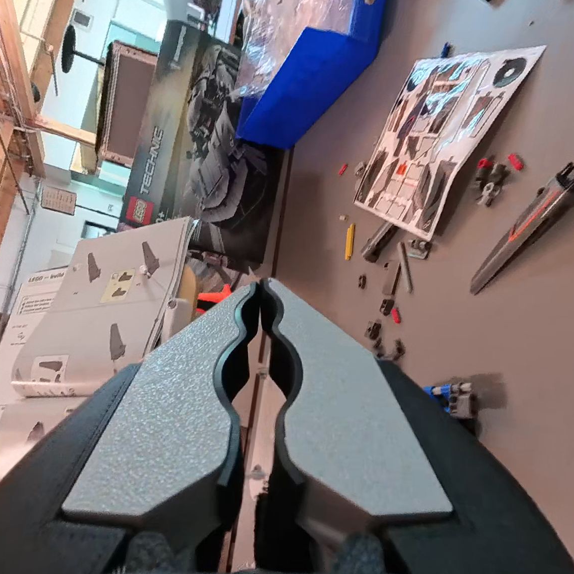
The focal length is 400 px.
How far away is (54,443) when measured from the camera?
6.9cm

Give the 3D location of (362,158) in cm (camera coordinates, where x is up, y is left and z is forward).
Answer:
(15.1, -8.9, 52.0)

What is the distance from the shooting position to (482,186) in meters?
0.325

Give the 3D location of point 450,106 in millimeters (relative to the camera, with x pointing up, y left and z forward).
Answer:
(152, -139, 379)

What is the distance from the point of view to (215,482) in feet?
0.215

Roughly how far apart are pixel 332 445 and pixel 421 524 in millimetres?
19

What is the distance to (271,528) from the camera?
38.3 centimetres

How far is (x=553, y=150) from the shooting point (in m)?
0.284

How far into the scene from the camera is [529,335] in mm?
257

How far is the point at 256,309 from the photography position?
0.411 feet

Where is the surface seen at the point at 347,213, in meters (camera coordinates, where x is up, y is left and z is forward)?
(0.085, -0.071, 0.513)

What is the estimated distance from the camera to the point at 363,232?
468mm

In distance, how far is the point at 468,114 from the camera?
35.6 cm
